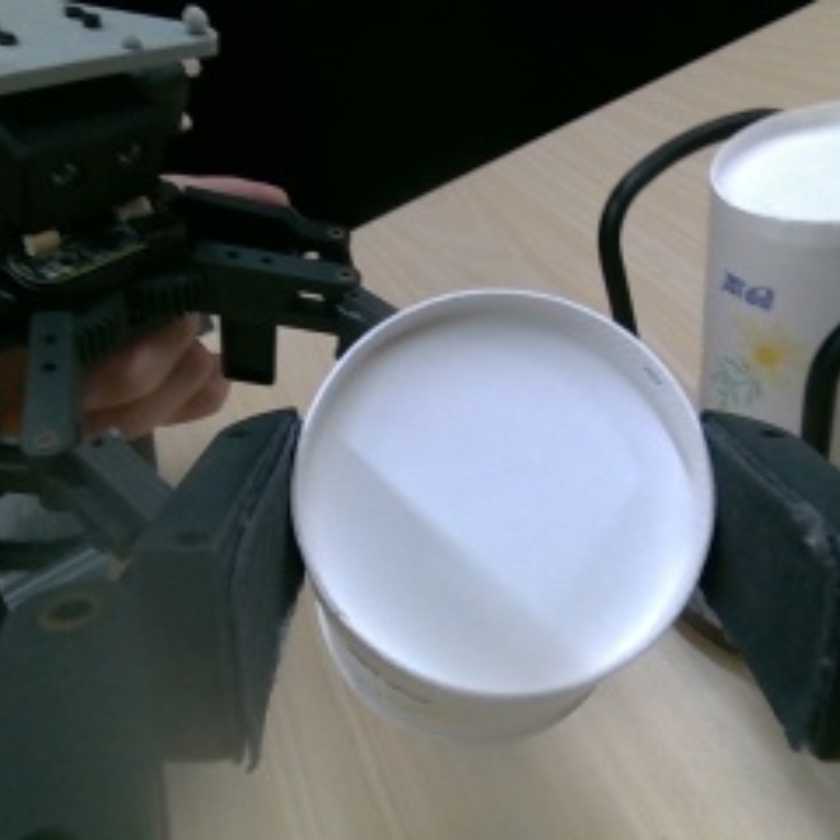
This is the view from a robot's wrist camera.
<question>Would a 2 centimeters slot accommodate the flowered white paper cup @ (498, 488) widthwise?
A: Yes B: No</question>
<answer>B</answer>
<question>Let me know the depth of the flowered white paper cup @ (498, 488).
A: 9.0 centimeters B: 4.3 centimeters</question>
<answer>A</answer>
